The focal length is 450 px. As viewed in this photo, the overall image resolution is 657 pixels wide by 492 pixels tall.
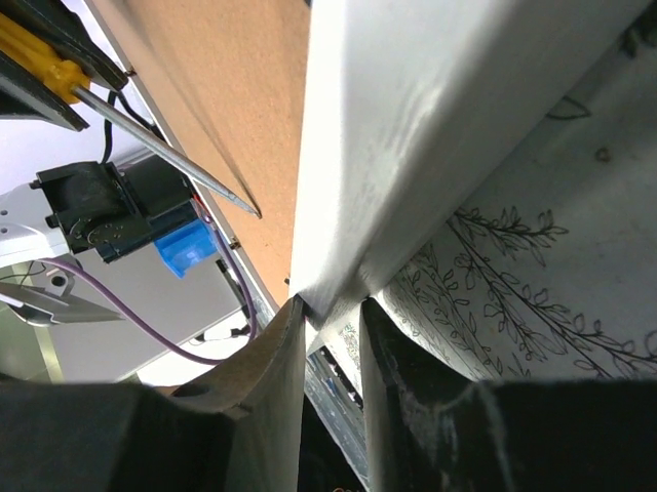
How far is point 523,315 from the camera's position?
0.084m

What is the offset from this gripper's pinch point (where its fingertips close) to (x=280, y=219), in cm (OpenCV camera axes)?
(-2.4, -3.2, 5.9)

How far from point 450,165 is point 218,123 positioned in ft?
0.533

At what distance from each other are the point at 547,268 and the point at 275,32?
0.265 feet

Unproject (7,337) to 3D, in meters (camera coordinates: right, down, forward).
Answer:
(-2.179, 0.625, 3.016)

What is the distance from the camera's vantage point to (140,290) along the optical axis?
220.6 cm

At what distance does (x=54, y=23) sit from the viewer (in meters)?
0.163

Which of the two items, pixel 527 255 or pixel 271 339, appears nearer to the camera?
pixel 527 255

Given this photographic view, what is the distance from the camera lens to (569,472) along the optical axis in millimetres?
29

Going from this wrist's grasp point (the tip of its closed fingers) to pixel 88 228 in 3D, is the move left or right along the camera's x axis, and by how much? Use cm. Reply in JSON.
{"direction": "left", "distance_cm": 24.2}

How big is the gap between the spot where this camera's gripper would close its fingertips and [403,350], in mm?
56

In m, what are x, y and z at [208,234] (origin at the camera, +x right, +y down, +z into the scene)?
(-0.274, -0.027, 1.021)

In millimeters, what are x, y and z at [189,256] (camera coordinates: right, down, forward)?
(-318, 25, 1022)

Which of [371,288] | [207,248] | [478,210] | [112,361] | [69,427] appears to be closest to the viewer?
[69,427]

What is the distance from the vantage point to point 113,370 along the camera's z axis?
2219 mm

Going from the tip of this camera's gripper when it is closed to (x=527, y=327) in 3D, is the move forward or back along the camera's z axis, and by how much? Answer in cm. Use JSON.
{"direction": "back", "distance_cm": 6.4}

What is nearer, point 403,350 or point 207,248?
point 403,350

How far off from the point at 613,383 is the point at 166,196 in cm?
50.4

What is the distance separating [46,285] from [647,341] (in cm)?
112.5

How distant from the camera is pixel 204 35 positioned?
15.5 centimetres

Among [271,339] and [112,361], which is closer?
[271,339]

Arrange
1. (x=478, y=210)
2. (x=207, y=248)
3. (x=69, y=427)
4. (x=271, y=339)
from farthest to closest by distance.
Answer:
(x=207, y=248), (x=271, y=339), (x=478, y=210), (x=69, y=427)

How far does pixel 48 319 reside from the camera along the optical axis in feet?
2.639

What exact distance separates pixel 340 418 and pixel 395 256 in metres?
0.424

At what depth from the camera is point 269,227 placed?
23.0 centimetres

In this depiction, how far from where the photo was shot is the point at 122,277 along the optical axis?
7.262 ft
